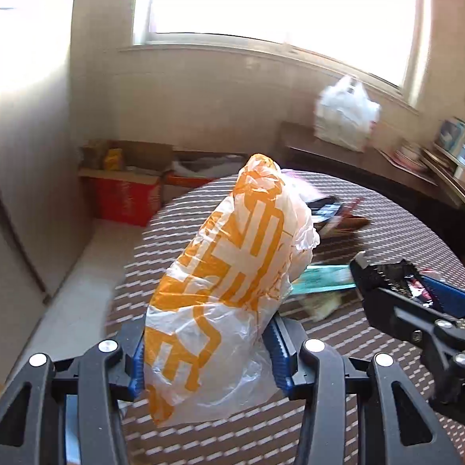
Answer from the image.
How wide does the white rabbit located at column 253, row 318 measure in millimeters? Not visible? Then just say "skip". skip
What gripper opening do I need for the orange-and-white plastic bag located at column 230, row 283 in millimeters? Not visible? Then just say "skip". about 51 millimetres
